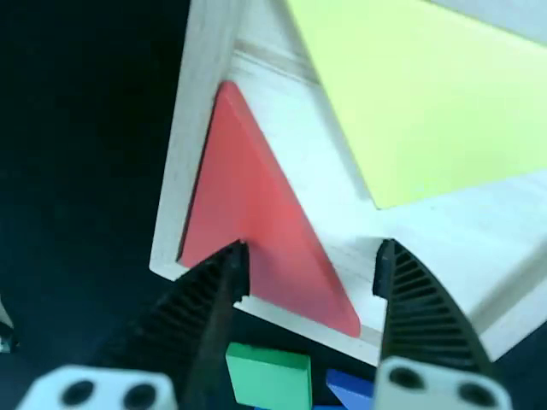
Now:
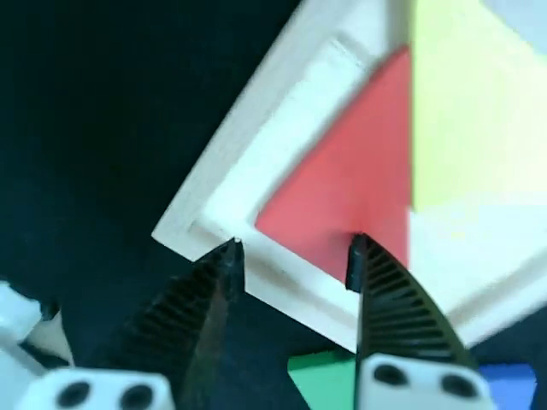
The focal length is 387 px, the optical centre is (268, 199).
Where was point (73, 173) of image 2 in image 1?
out of view
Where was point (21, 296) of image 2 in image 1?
out of view
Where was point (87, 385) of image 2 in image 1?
on the gripper
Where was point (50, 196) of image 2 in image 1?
out of view
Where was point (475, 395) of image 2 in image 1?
on the gripper
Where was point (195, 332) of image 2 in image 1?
on the gripper
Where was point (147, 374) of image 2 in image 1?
on the gripper
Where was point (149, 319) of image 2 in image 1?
on the gripper
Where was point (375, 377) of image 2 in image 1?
on the gripper
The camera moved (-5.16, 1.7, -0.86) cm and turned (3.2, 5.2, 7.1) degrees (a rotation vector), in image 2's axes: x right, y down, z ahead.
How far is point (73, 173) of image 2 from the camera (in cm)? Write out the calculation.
Same point in image 1: out of view, so can't triangulate
Depth ~ 13.5 cm
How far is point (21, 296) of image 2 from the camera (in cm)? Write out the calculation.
Same point in image 1: out of view, so can't triangulate
Depth ~ 16.0 cm
